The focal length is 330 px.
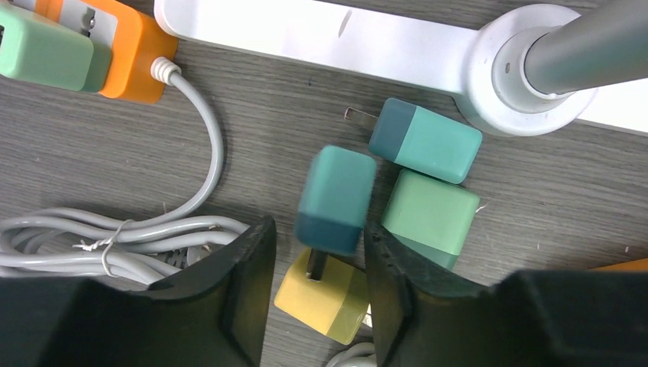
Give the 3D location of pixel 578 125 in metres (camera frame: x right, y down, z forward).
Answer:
(0.131, -0.031, 0.167)

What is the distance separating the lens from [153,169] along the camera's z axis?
212 mm

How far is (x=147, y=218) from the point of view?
0.718ft

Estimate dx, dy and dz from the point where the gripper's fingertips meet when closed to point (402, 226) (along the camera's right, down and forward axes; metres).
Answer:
(0.041, 0.003, 0.015)

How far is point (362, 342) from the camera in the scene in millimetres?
205

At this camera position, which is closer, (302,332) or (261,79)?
(261,79)

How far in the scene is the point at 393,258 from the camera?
0.309 ft

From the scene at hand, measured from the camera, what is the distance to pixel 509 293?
0.125 feet

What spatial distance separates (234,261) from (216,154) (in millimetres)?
115

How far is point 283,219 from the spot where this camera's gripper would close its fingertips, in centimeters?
5.8

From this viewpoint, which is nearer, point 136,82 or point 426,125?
point 426,125

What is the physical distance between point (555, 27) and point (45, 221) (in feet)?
0.953

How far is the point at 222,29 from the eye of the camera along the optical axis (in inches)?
6.66

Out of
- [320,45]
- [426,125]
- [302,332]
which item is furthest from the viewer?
[302,332]

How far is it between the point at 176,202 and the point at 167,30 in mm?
102

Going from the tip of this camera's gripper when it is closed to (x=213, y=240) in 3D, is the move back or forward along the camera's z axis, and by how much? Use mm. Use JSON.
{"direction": "forward", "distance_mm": 28}

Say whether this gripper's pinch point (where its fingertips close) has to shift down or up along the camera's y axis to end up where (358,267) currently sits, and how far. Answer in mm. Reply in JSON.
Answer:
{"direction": "down", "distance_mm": 31}

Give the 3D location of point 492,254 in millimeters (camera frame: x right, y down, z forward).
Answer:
(95, 38, 185)

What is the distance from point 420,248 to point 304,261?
0.194 ft

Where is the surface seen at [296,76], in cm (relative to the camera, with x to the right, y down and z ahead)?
(-1.6, -6.2, 18.8)

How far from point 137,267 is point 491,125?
0.195 metres

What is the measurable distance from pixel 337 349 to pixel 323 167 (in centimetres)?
13.6

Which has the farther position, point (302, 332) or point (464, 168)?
point (302, 332)

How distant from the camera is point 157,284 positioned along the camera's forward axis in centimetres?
7.4

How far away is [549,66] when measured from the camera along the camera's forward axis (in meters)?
0.112

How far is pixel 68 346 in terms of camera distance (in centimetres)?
3.3

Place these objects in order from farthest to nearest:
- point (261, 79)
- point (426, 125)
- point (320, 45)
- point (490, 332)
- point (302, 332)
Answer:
point (302, 332) → point (261, 79) → point (320, 45) → point (426, 125) → point (490, 332)
